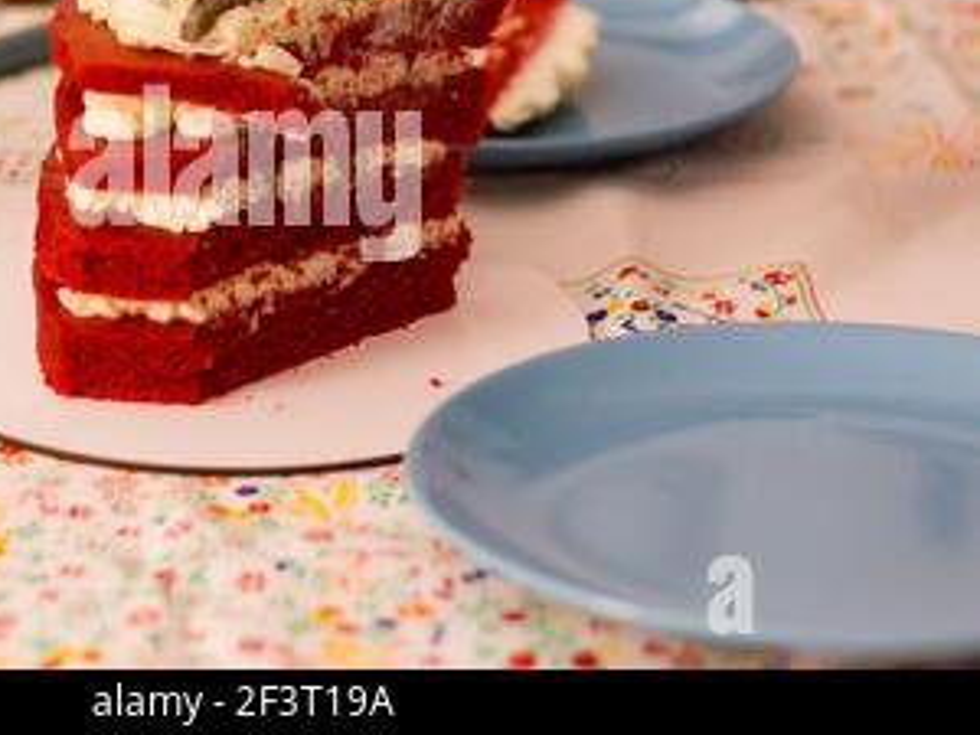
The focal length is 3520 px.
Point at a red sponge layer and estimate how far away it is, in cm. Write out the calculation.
Location: (269, 89)
Edges: (63, 73), (491, 31)
Apparent size = √((491 - 63)² + (73 - 31)²) = 430 px
Physical size ≈ 11.5 cm
Depth = focal length × physical size / apparent size = 3520 × 11.5 / 430 = 94.1 cm
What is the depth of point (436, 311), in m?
1.00
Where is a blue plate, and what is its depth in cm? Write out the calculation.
Location: (651, 70)
Edges: (472, 155), (779, 27)
Apparent size = √((779 - 472)² + (155 - 27)²) = 333 px
Physical size ≈ 11.1 cm
Depth = focal length × physical size / apparent size = 3520 × 11.1 / 333 = 117.3 cm
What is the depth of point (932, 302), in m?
1.01
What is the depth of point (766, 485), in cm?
87.6
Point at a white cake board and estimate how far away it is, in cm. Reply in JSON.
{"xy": [240, 426], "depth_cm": 92.8}
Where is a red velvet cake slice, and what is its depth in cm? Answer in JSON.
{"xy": [256, 135], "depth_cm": 94.2}
